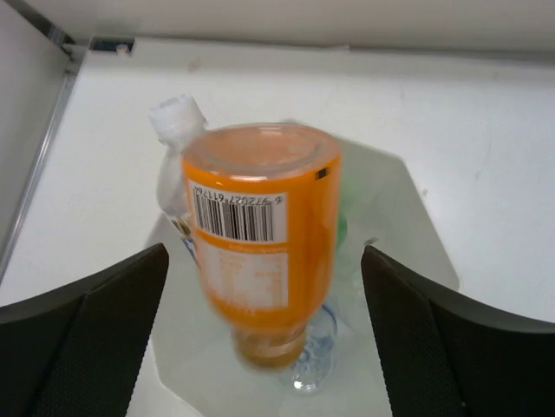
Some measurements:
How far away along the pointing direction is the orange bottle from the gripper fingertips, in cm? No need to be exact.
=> 1 centimeter
